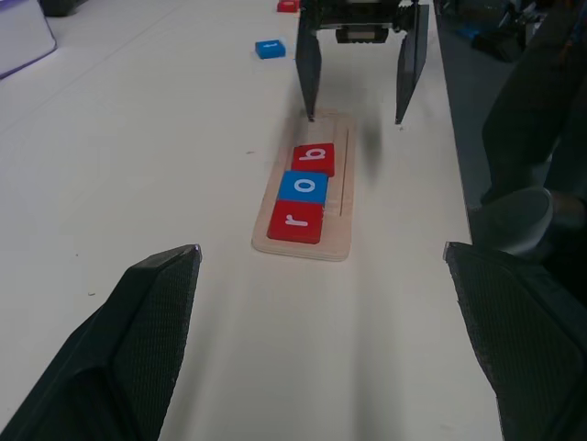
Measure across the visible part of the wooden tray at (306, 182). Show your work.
Actual size ≈ 6.2 cm
Edge pixels: (269, 179), (353, 187)
Size in the image = sqrt((353 - 269)^2 + (187 - 179)^2) = 84 px
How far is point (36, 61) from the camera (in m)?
0.424
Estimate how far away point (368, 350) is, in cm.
18.2
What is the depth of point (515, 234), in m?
0.420
